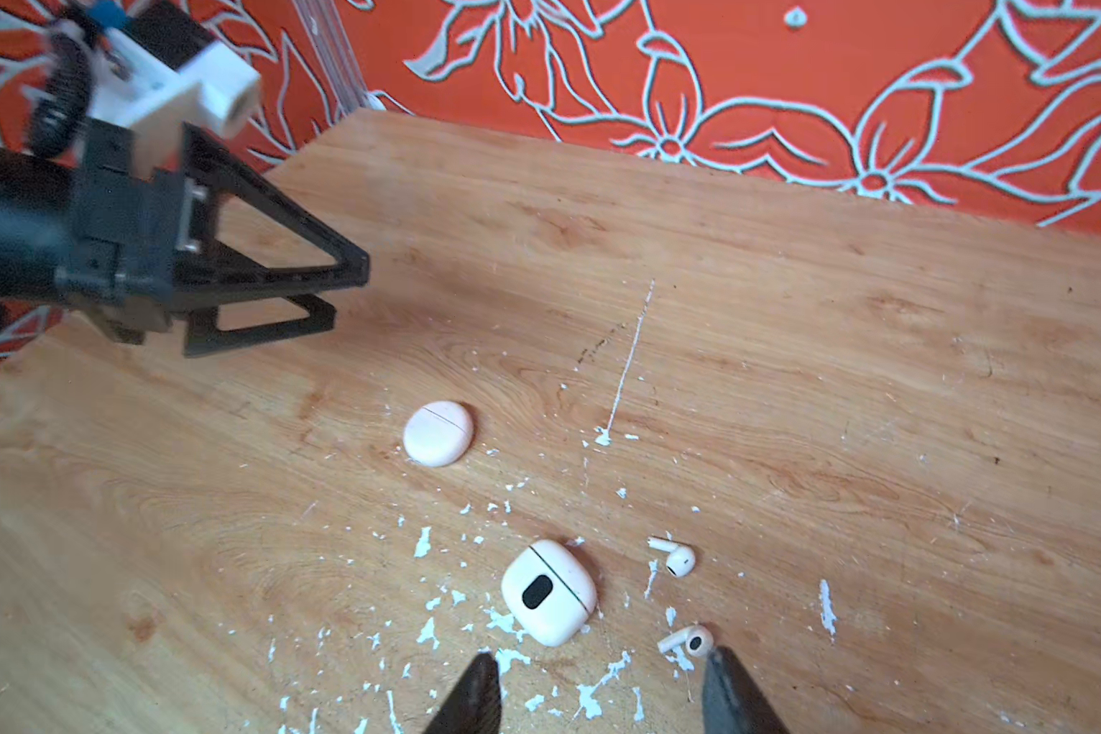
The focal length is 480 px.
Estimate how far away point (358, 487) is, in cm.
35.5
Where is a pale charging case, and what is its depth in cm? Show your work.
Pixel: (545, 584)
Opposite edges: (515, 559), (581, 625)
Apparent size = √((581 - 515)² + (625 - 559)²) = 93 px
Physical size ≈ 5.3 cm
Depth = focal length · physical size / apparent size = 480 · 5.3 / 93 = 27.4 cm
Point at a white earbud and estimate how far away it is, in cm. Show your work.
Pixel: (694, 638)
Opposite edges: (660, 640), (713, 640)
Apparent size = 713 - 660 = 53 px
Physical size ≈ 3.0 cm
Depth = focal length · physical size / apparent size = 480 · 3.0 / 53 = 27.2 cm
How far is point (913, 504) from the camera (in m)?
0.320
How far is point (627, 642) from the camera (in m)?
0.282
